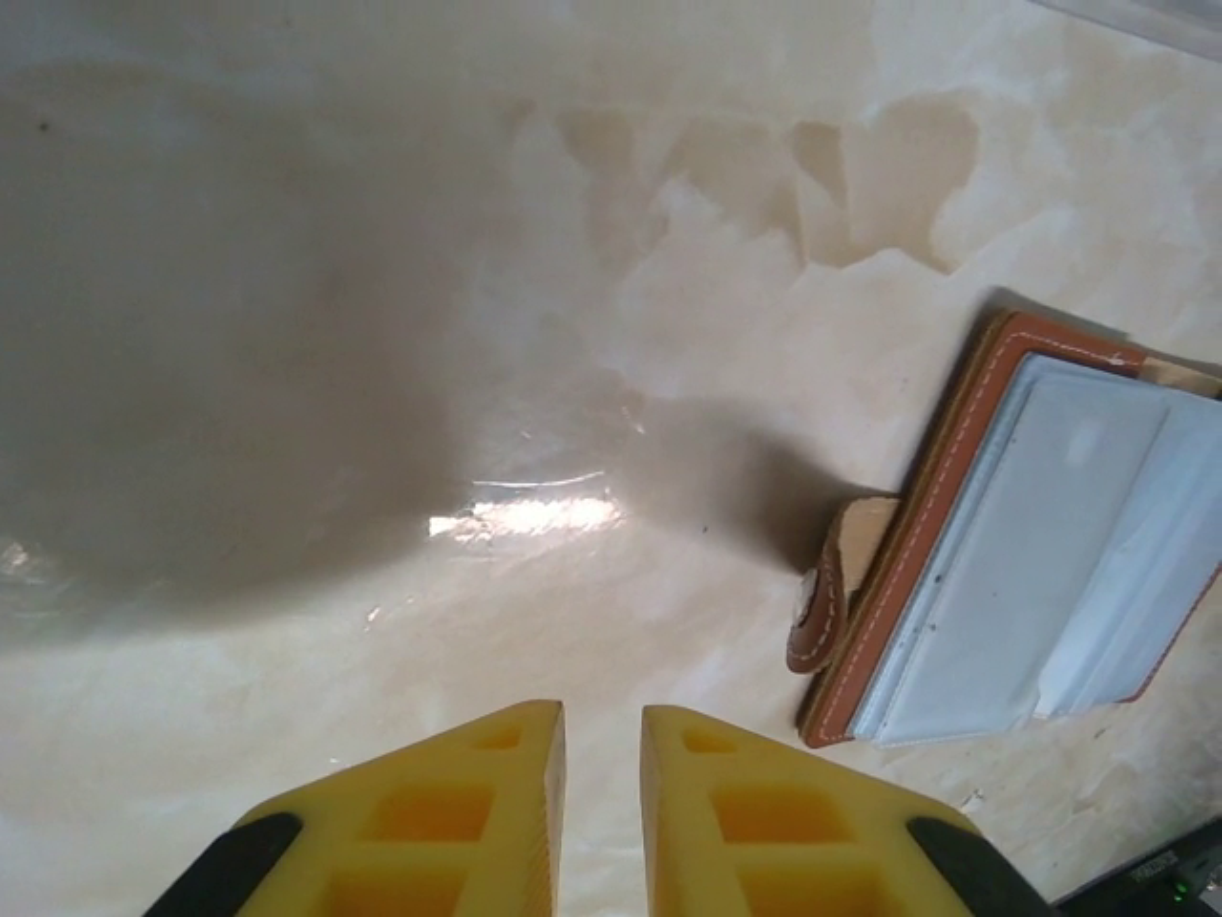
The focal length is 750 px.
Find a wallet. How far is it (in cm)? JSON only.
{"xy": [1041, 562], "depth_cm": 17.4}
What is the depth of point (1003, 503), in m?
0.159
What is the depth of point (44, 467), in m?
0.082
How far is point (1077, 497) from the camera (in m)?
0.170
